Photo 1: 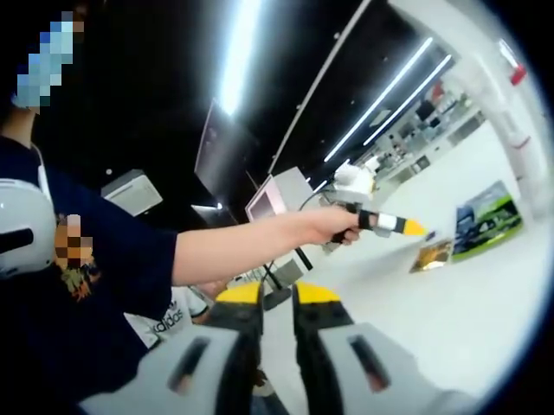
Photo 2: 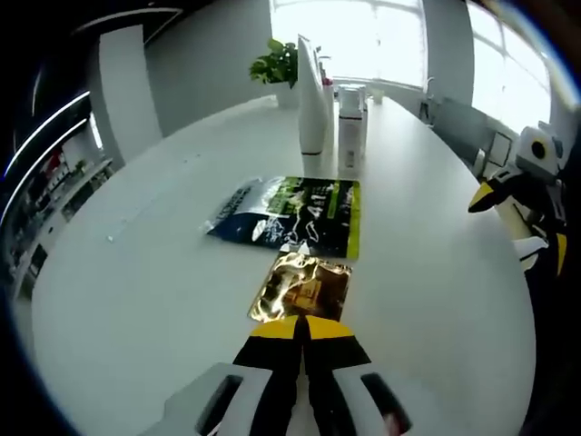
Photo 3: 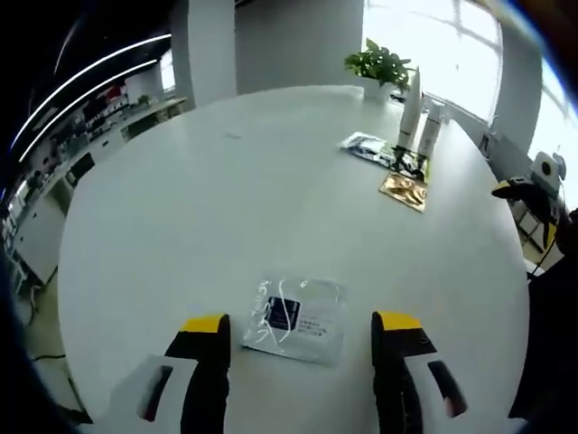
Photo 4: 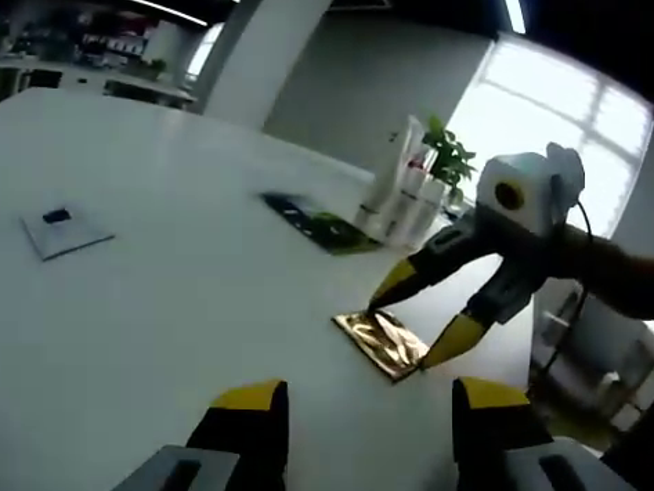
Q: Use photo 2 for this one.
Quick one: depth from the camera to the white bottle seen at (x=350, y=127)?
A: The white bottle seen at (x=350, y=127) appears at a camera distance of 7.6 in.
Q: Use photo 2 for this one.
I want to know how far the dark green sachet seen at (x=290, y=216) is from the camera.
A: The estimated depth of the dark green sachet seen at (x=290, y=216) from the camera is 7.5 in.
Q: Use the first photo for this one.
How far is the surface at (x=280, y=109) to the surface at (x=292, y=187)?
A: The direct distance between the surface at (x=280, y=109) and the surface at (x=292, y=187) works out to 83.9 in.
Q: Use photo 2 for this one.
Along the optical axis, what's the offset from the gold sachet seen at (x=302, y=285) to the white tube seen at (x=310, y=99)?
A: Along the optical axis, the white tube seen at (x=310, y=99) is offset behind the gold sachet seen at (x=302, y=285) by 1.5 in.
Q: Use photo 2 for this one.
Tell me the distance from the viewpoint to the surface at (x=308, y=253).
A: The range from the camera to the surface at (x=308, y=253) is 6.3 in.
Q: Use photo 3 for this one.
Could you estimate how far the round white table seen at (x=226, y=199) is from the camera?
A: The range from the camera to the round white table seen at (x=226, y=199) is 7.9 in.
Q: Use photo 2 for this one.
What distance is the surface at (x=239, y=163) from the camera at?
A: The surface at (x=239, y=163) appears at a camera distance of 12.2 in.
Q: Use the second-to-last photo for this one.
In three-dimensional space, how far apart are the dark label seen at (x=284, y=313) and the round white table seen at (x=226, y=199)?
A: A string stretched from the dark label seen at (x=284, y=313) to the round white table seen at (x=226, y=199) would measure 5.5 in.
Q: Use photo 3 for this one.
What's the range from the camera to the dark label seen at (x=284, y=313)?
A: The picture puts the dark label seen at (x=284, y=313) at a depth of 4.8 in.
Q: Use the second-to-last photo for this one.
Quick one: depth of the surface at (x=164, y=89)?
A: The scene depth at the surface at (x=164, y=89) is 86.7 in.
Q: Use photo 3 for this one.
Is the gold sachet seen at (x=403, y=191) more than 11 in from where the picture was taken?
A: no
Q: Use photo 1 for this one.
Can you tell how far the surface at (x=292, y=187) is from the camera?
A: The surface at (x=292, y=187) sits 180.0 in from the camera.
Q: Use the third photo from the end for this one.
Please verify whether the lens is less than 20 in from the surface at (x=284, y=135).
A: yes
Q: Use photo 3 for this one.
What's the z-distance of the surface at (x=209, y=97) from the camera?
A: In camera coordinates, the surface at (x=209, y=97) has a depth of 73.3 in.
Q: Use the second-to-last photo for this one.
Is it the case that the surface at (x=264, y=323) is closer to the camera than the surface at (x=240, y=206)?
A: yes
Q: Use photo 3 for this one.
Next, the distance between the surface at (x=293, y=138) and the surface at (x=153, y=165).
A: The surface at (x=293, y=138) and the surface at (x=153, y=165) are 11.0 in apart.
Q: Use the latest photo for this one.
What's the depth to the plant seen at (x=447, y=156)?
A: The distance between the lens and the plant seen at (x=447, y=156) is 39.1 in.
